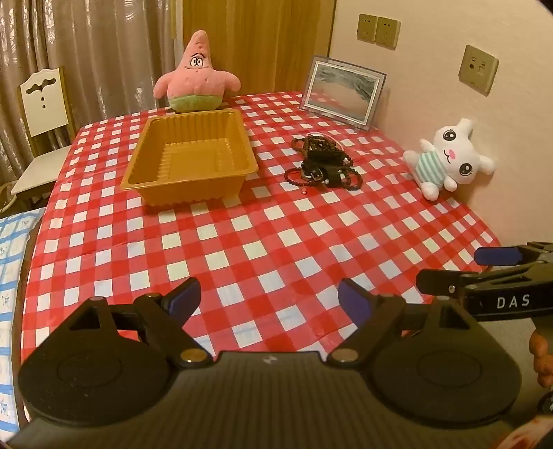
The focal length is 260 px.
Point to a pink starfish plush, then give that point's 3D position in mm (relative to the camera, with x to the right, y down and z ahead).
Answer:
(195,78), at (-196, -369, 584)

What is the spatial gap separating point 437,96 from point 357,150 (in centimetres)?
24.9

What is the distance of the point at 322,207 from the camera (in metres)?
0.422

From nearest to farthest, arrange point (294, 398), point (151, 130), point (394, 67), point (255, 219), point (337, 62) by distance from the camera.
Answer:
1. point (294, 398)
2. point (255, 219)
3. point (151, 130)
4. point (394, 67)
5. point (337, 62)

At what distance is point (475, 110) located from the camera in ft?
1.228

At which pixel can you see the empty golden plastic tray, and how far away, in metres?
[190, 155], 0.515 metres

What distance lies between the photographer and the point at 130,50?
43.37 inches

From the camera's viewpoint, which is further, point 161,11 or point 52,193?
point 161,11

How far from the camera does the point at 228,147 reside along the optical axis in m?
0.541

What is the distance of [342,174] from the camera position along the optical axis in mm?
496

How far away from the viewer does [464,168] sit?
386 mm

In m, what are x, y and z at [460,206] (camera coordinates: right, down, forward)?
(0.418, -0.029, 0.453)

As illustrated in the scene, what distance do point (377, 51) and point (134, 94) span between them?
4.539ft

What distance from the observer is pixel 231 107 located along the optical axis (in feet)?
2.319

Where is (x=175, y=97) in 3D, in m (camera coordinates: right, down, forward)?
(-0.257, -0.330, 0.610)

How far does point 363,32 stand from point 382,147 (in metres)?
0.381

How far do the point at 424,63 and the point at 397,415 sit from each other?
683 millimetres

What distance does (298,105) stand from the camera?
747 millimetres

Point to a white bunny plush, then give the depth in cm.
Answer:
[449, 159], 40.1 cm

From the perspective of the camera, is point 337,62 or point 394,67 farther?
point 337,62
